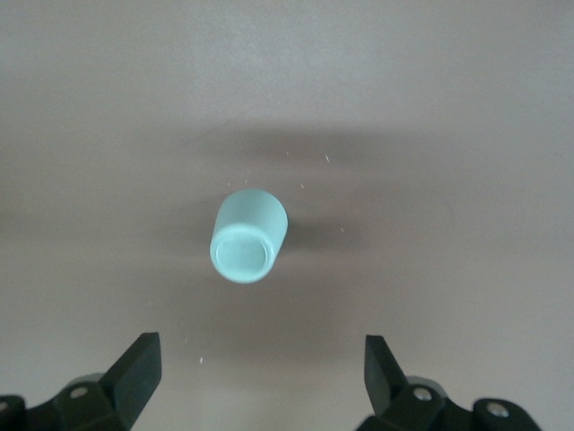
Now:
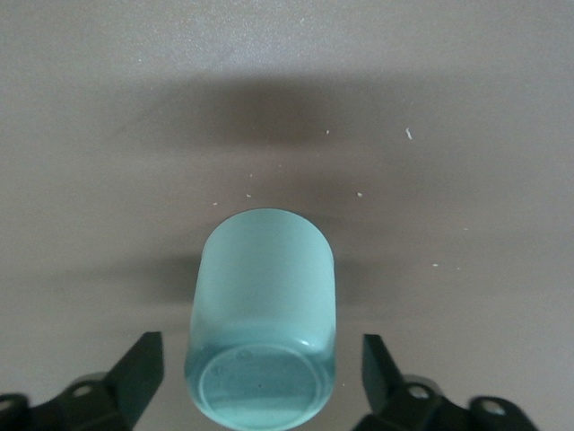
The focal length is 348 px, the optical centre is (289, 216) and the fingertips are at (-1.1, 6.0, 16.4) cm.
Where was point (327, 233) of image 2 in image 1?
[286, 204]
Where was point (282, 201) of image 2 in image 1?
[265, 186]
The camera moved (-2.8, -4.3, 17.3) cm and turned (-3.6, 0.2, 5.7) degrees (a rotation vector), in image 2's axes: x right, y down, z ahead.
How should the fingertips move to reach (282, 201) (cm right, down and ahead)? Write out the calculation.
Same point in image 1: (265, 186)
Lens distortion: small
Corrected for the turn = (265, 186) rotated by (3.6, -0.2, -5.7) degrees = (260, 166)
Disparity in y = 166 - 201 = -35 px
Pixels from centre = 166 - 216 = -50 px
Depth = (focal length * move down - pixels from centre * move ahead) / disparity = (348 * (-4.3) - (-50) * 17.3) / (-35) = (-1496.4 - (-865)) / (-35) = -631.4 / (-35) = 18.0 cm
Right of the camera = (x - centre x) * depth / focal length = (282 - 289) * 18.0 / 348 = -0.4 cm
Down from the camera = (y - centre y) * depth / focal length = (201 - 216) * 18.0 / 348 = -0.8 cm
Offset = (right, down, depth) - fingertips = (-0.4, -0.8, 18.0) - (-1.1, 6.0, 16.4) = (0.7, -6.8, 1.6) cm
If I closed now, would that point be between the fingertips? no
